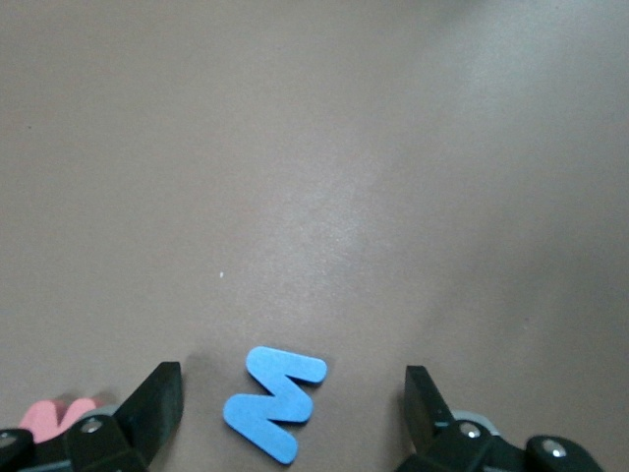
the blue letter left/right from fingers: left: 15 mm
